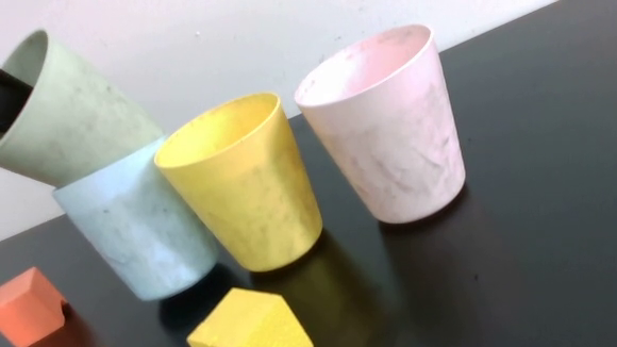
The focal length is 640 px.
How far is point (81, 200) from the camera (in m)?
0.316
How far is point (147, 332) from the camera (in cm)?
35.5
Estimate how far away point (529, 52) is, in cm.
40.5
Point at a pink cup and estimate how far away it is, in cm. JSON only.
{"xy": [374, 101], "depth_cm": 27.2}
